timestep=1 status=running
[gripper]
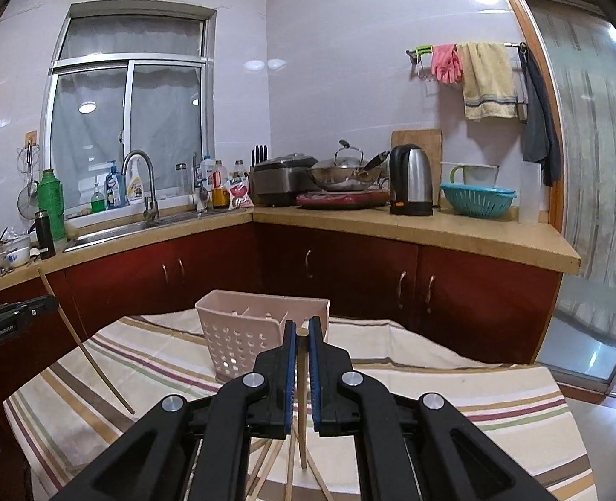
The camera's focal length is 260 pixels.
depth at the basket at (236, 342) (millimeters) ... 336
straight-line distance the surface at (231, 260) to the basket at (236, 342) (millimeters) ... 765
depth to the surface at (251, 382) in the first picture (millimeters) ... 69
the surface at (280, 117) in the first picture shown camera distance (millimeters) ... 1678
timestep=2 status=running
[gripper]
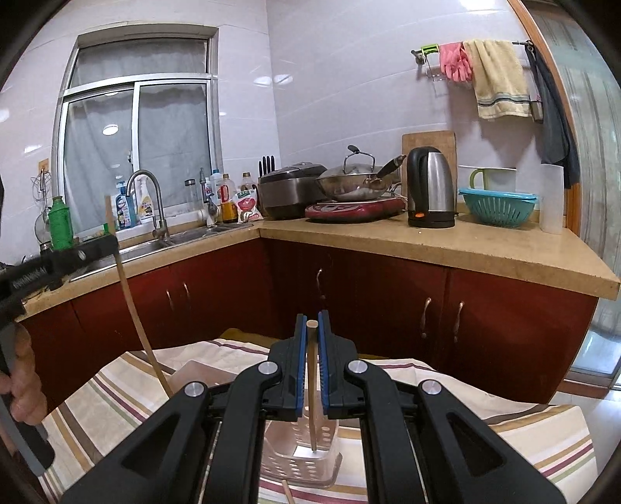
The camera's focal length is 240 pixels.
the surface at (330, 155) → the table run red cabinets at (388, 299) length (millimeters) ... 1010
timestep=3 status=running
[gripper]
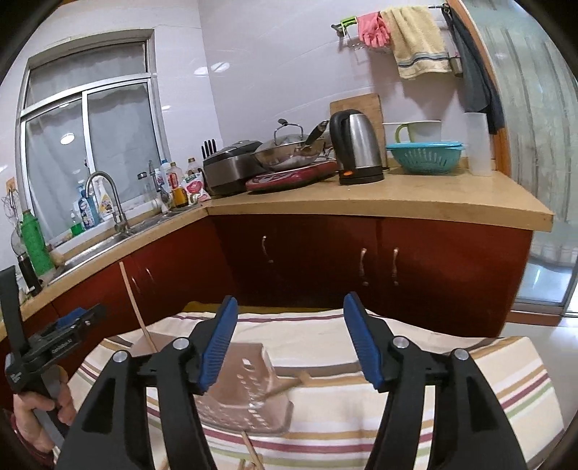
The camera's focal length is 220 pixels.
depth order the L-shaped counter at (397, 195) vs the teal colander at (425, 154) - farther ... teal colander
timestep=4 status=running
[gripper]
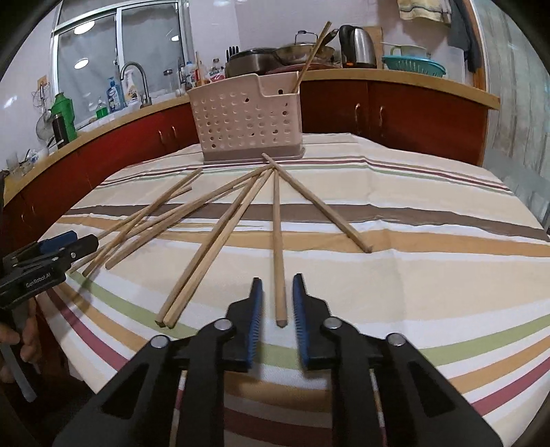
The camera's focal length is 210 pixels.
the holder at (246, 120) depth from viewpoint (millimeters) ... 298
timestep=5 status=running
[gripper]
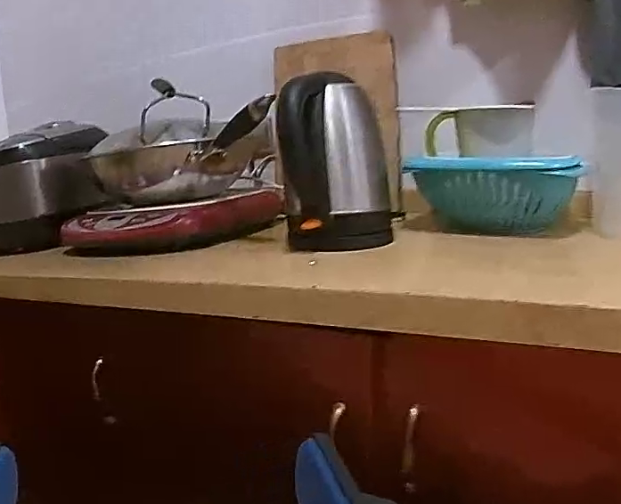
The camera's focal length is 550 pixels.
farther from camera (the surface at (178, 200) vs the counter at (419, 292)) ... surface at (178, 200)
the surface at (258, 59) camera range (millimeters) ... 1151
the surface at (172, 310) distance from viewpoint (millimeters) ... 621
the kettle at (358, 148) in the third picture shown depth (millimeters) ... 582
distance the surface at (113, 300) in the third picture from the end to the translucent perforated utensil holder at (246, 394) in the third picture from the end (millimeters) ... 749
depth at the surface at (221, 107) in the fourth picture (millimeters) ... 290
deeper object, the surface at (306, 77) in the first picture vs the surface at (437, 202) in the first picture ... surface at (306, 77) in the first picture
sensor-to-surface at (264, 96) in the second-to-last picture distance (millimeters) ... 267
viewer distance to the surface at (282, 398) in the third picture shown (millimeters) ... 226
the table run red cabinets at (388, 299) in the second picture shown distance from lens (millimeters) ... 580
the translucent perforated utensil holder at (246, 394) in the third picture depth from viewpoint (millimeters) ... 190
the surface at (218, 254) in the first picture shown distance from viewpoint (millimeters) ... 1017
